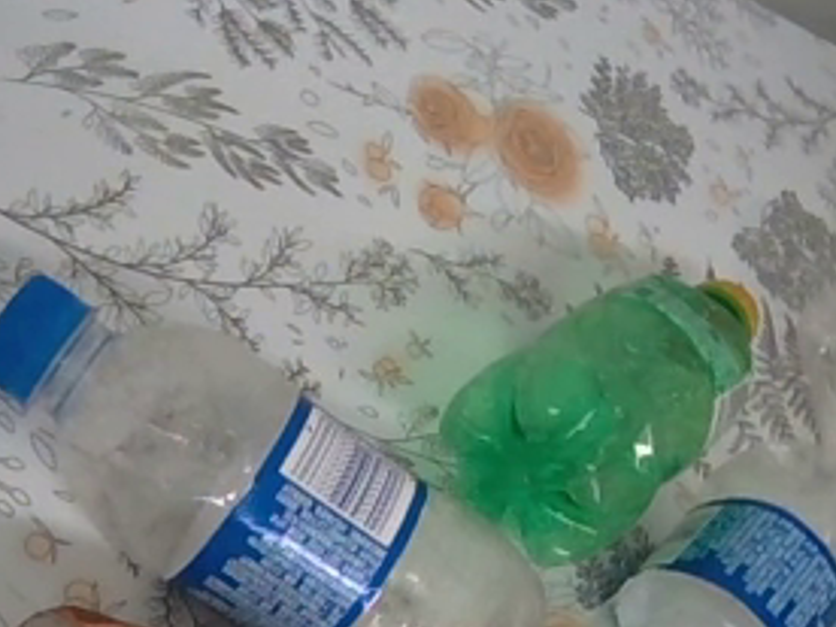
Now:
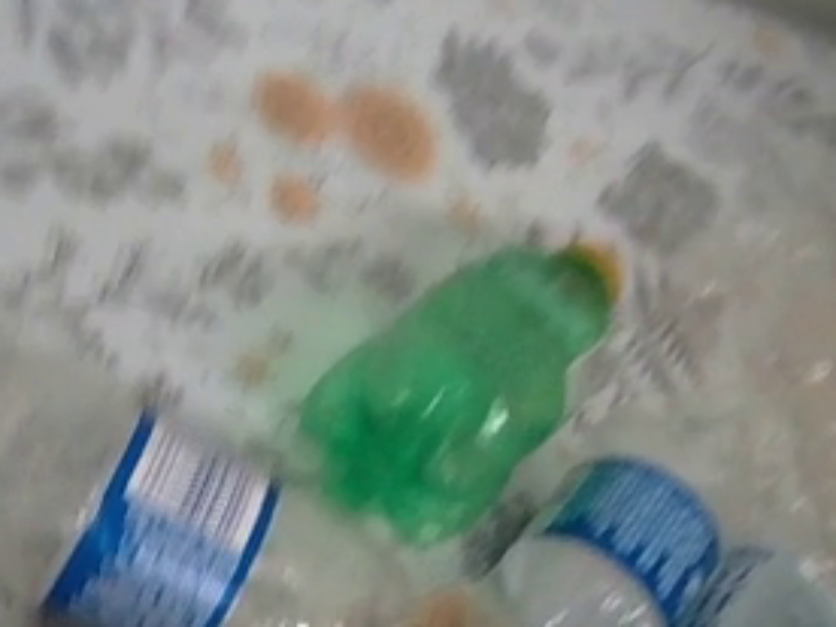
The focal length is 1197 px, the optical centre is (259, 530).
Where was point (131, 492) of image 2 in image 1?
[285, 473]
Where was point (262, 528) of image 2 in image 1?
[409, 525]
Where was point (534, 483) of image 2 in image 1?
[652, 519]
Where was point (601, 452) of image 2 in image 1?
[725, 495]
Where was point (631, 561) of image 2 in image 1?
[760, 603]
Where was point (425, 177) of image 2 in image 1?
[569, 199]
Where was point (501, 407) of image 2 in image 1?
[650, 431]
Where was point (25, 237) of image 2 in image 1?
[181, 212]
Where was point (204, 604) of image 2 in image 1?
[344, 596]
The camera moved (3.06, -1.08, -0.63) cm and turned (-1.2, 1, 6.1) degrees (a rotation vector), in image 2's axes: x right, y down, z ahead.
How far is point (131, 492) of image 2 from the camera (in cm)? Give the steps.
Same point in image 1: (285, 473)
Lens distortion: small
Without the rotation = (285, 473) rotated by (1.2, -1, -6.1) degrees = (257, 447)
Parallax in x = 257 - 131 = 126 px
Pixels from centre = 257 - 259 = -2 px
Depth = (focal length × move right - pixels from centre × move ahead) / parallax = (1197 × 3.06 - (-2) × (-0.63)) / 126 = (3662.82 - 1.26) / 126 = 3661.56 / 126 = 29.1 cm
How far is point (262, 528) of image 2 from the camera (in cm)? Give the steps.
Same point in image 1: (409, 525)
Lens distortion: small
Without the rotation = (409, 525) rotated by (1.2, -1, -6.1) degrees = (385, 485)
Parallax in x = 385 - 262 = 123 px
Pixels from centre = 385 - 259 = 126 px
Depth = (focal length × move right - pixels from centre × move ahead) / parallax = (1197 × 3.06 - 126 × (-0.63)) / 123 = (3662.82 - (-79.38)) / 123 = 3742.2 / 123 = 30.4 cm
